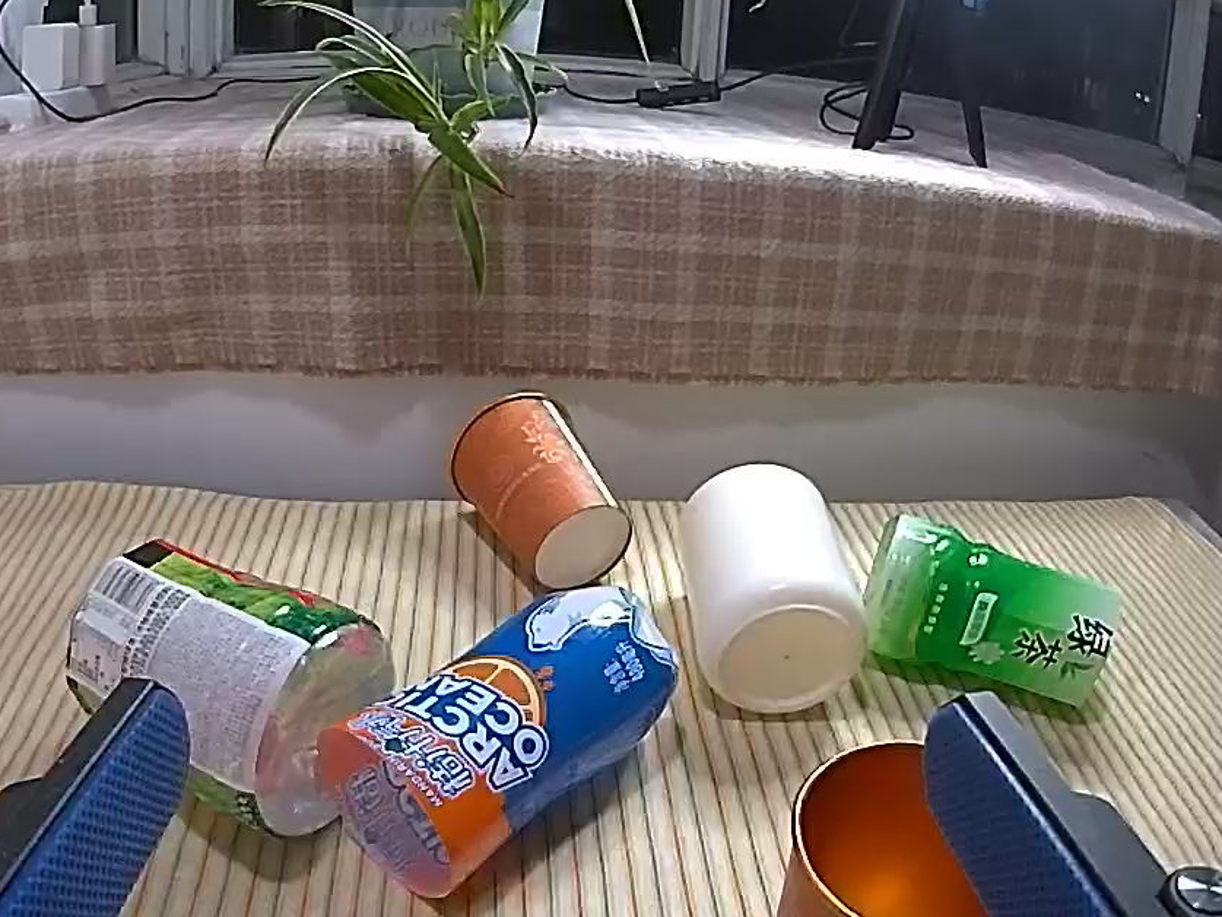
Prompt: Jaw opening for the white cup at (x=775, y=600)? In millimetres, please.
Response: 66 mm, roughly.

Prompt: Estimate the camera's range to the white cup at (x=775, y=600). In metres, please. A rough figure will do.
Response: I'd estimate 0.33 m.

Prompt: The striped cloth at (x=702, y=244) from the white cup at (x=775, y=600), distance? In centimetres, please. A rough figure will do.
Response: Approximately 23 cm.

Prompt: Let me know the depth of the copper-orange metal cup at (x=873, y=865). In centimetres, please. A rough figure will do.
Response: Depth: 24 cm.

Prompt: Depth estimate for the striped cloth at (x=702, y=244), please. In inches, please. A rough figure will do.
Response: 19 in or so.

